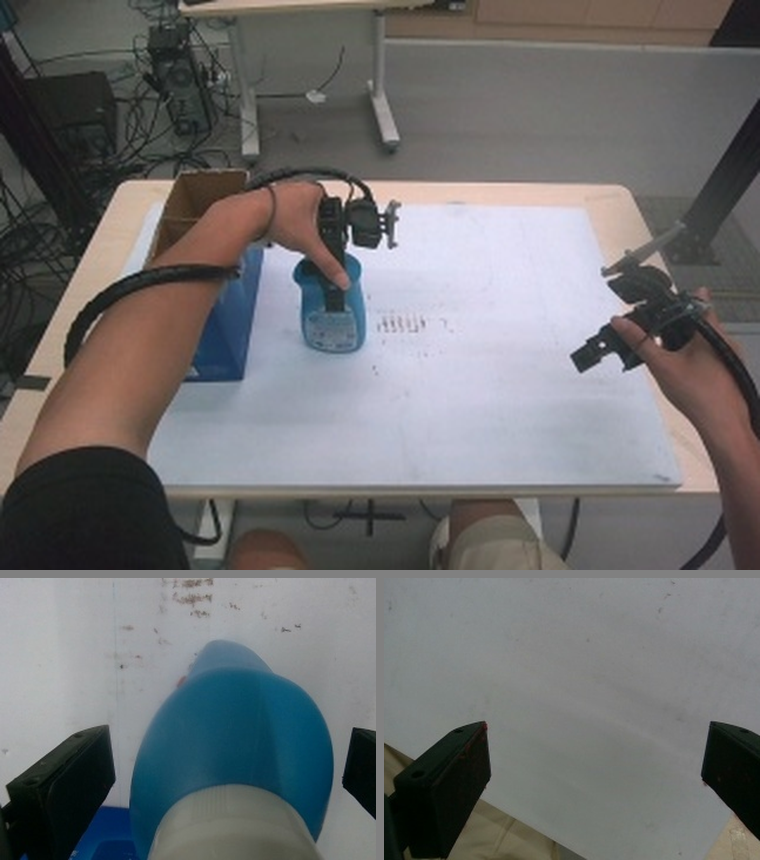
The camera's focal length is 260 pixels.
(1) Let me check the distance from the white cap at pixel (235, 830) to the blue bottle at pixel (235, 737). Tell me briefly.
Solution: approx 0.8 inches
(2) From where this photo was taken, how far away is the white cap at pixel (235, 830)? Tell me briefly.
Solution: The depth is 1.5 inches.
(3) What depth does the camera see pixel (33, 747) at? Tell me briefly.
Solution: Somewhere near 9.9 inches.
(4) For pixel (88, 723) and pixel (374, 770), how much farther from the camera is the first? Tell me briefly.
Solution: Something like 6.3 inches.
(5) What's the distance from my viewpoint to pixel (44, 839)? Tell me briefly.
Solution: Somewhere near 2.5 inches.
